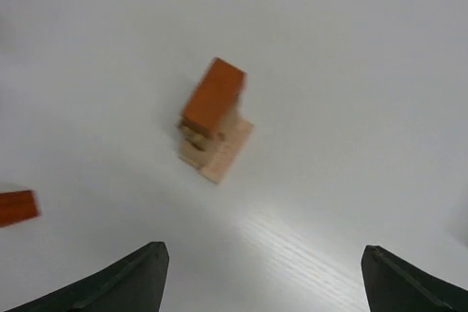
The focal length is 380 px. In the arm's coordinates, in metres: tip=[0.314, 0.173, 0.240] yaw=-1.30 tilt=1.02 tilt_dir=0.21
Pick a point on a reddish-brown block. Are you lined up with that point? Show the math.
Reddish-brown block: pixel (2, 209)
Spot straight below the gripper: (240, 259)
Gap right in the picture ≈ -0.235 m
Gap up in the picture ≈ 0.051 m
Picture right, in the arm's axes = (cos(yaw), sin(yaw)) = (cos(-1.30), sin(-1.30)) = (0.267, -0.964)
Picture up, in the arm's axes = (-sin(yaw), cos(yaw)) = (0.964, 0.267)
Move = gap right · picture right + gap up · picture up = -0.235 · (0.267, -0.964) + 0.051 · (0.964, 0.267) = (-0.014, 0.240) m
Goal = tip + move = (0.314, 0.173) + (-0.014, 0.240) = (0.300, 0.413) m
Distance to move = √((-0.014)² + 0.240²) = 0.240 m
Lined up (within 0.02 m)? 0.240 ≥ 0.02, so no
